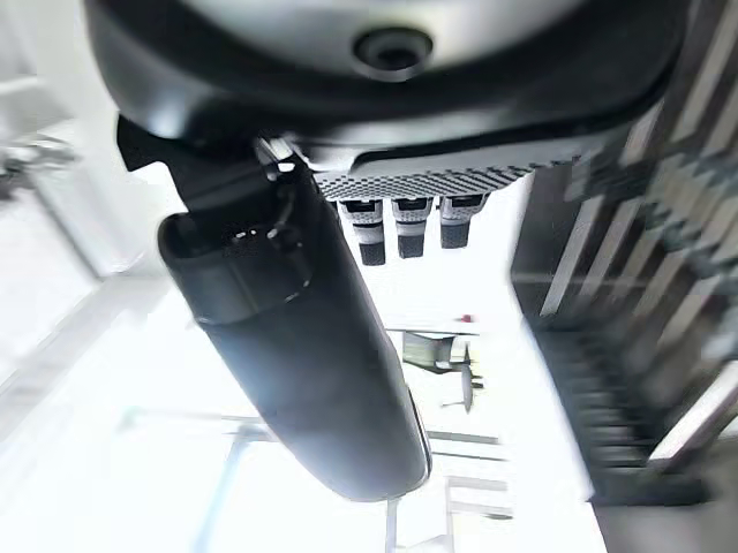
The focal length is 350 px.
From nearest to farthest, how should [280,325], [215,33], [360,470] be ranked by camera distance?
[215,33] < [280,325] < [360,470]

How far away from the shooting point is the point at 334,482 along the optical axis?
89 millimetres

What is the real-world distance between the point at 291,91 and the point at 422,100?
0.018 m

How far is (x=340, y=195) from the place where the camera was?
0.084 meters

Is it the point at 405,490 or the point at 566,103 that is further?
the point at 405,490

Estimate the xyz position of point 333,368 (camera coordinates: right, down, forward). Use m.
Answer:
(-0.007, 0.016, 0.070)

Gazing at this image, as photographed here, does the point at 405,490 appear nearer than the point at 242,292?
No

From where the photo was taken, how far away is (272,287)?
0.060 m

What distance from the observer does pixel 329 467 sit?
0.280ft

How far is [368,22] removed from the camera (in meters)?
0.043

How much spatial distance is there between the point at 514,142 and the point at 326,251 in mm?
36

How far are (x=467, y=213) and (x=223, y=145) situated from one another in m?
0.101

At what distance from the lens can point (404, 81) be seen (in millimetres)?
47

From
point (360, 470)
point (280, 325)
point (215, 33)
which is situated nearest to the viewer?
point (215, 33)

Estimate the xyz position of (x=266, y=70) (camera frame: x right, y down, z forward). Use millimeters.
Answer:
(-13, -29, 45)

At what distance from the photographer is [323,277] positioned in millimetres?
63

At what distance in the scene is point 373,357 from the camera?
0.072 metres

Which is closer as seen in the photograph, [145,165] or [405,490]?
[145,165]

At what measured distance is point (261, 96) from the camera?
0.155 feet

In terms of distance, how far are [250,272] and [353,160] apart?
2.6 cm

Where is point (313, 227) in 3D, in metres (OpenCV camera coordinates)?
(-0.010, -0.011, 0.061)

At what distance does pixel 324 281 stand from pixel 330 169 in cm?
2.0

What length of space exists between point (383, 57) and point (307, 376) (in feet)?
0.184
